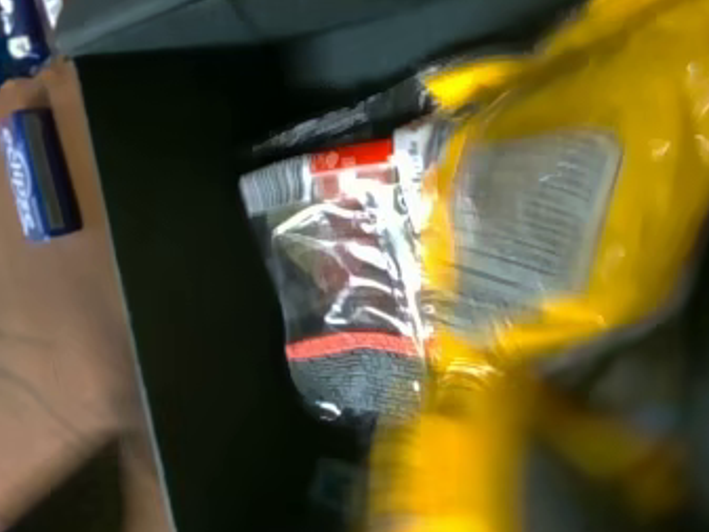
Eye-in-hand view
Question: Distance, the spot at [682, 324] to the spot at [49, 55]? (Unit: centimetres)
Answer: 34.0

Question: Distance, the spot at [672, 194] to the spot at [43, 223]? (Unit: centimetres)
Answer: 34.9

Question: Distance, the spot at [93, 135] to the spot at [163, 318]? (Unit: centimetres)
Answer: 6.1

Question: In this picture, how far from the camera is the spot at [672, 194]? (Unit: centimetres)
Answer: 12.3

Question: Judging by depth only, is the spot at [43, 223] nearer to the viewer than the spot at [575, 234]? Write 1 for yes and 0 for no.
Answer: 0

